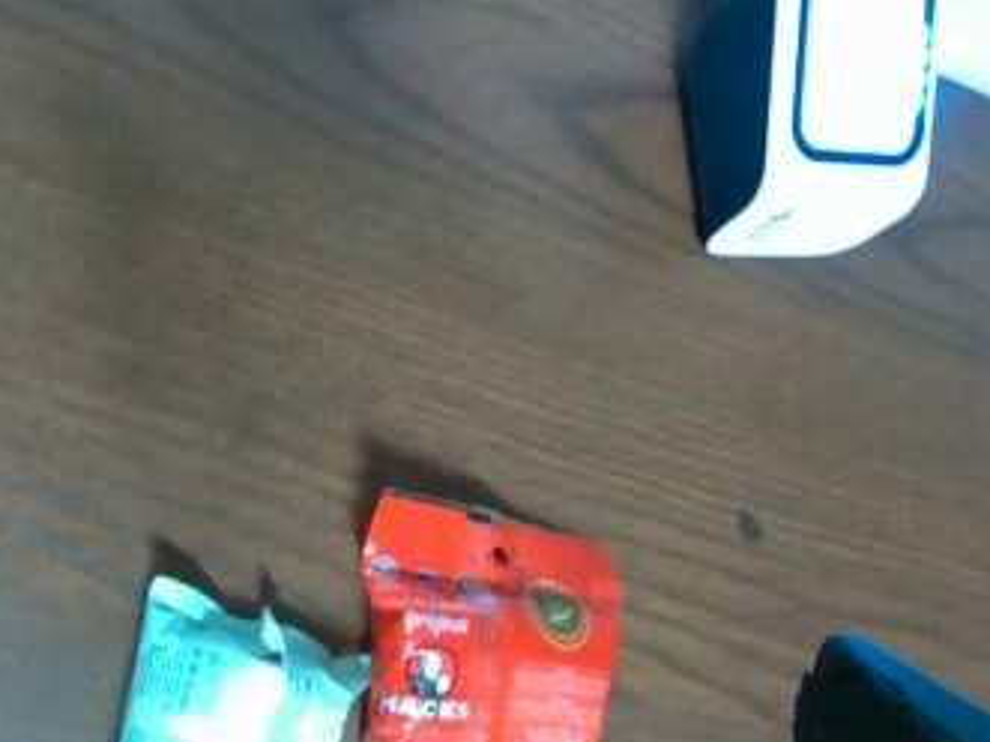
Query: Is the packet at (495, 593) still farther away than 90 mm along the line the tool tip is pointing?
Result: yes
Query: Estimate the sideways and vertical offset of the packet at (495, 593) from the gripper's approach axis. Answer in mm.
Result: 42 mm to the right, 163 mm down
